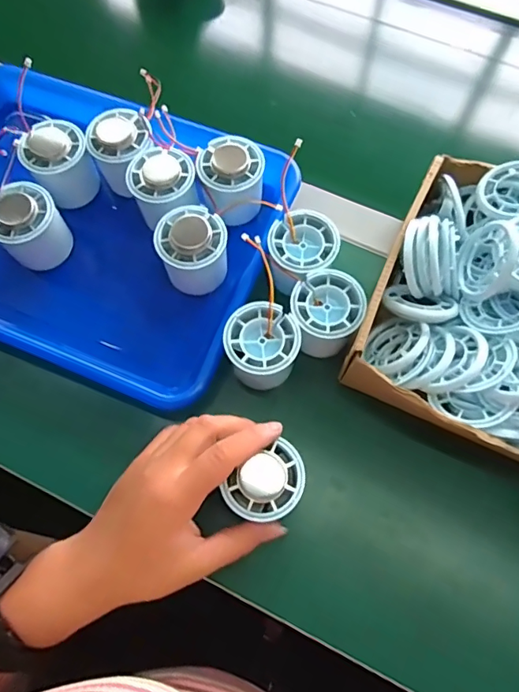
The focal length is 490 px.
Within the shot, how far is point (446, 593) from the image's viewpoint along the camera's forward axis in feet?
1.130

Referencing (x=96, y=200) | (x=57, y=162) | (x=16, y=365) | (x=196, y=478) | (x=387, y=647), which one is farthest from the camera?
(x=16, y=365)

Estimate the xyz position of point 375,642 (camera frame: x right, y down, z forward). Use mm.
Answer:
(79, 202, 333)

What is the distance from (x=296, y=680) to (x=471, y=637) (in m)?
0.230

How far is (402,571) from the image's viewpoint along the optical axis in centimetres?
34.7

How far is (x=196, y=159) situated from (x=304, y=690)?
1.679ft

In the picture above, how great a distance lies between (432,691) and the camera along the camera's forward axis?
0.327m

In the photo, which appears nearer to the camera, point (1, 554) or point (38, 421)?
point (1, 554)

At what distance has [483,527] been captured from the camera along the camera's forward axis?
14.01 inches

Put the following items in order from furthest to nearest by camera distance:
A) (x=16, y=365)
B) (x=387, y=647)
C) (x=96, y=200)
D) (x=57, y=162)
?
1. (x=16, y=365)
2. (x=96, y=200)
3. (x=57, y=162)
4. (x=387, y=647)

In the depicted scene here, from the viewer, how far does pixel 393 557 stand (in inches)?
13.76

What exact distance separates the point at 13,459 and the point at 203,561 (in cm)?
65.9

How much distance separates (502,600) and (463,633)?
3.7 centimetres

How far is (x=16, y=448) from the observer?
832 mm

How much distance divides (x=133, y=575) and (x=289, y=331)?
192 mm

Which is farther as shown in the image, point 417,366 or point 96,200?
point 96,200

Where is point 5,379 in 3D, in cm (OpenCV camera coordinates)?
(-40.1, 5.3, 77.1)

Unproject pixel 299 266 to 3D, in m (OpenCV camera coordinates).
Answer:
(0.031, -0.062, 0.377)

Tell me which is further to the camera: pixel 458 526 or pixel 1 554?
pixel 458 526

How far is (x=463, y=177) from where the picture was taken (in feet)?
1.275

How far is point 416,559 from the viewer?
13.69 inches

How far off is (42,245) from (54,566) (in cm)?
24.1

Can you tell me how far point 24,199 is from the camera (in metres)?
0.377
